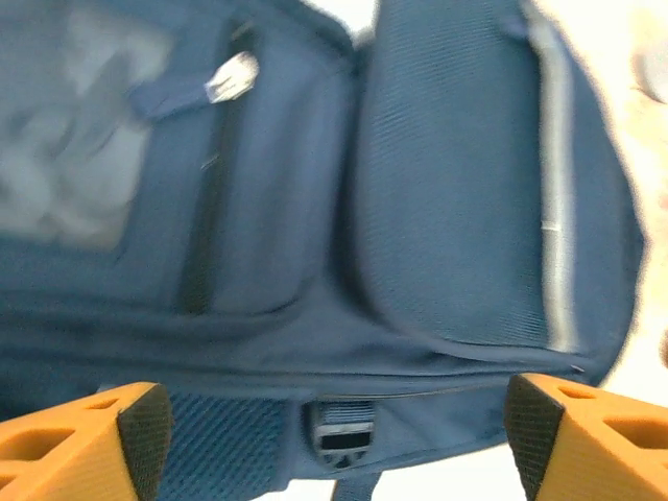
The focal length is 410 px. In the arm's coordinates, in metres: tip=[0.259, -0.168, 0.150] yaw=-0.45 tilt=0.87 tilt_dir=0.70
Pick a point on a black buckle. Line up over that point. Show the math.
Black buckle: pixel (339, 434)
Going straight down, the gripper lands at: (254, 389)
Error right in the image: about 0.043 m
Error up in the image: about -0.019 m
Image right, in the arm's axes = (cos(yaw), sin(yaw)) = (cos(-0.45), sin(-0.45)) = (0.900, -0.435)
Image up, in the arm's axes = (-sin(yaw), cos(yaw)) = (0.435, 0.900)
Move = error right * image right + error up * image up = 0.043 * (0.900, -0.435) + (-0.019) * (0.435, 0.900) = (0.030, -0.036) m
Target = tip + move = (0.259, -0.168) + (0.030, -0.036) = (0.289, -0.204) m
Distance to move = sqrt(0.030^2 + (-0.036)^2) = 0.047 m
Lined up before moving (within 0.02 m)? 0.047 >= 0.02, so no
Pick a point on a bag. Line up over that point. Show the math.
Bag: pixel (449, 209)
Going straight down, the gripper lands at: (254, 389)
Error right in the image: about 0.074 m
Error up in the image: about 0.075 m
Image right, in the arm's axes = (cos(yaw), sin(yaw)) = (cos(-0.45), sin(-0.45)) = (0.900, -0.435)
Image up, in the arm's axes = (-sin(yaw), cos(yaw)) = (0.435, 0.900)
Move = error right * image right + error up * image up = 0.074 * (0.900, -0.435) + 0.075 * (0.435, 0.900) = (0.099, 0.035) m
Target = tip + move = (0.259, -0.168) + (0.099, 0.035) = (0.358, -0.133) m
Distance to move = sqrt(0.099^2 + 0.035^2) = 0.105 m
Lined up before moving (within 0.02 m)? 0.105 >= 0.02, so no
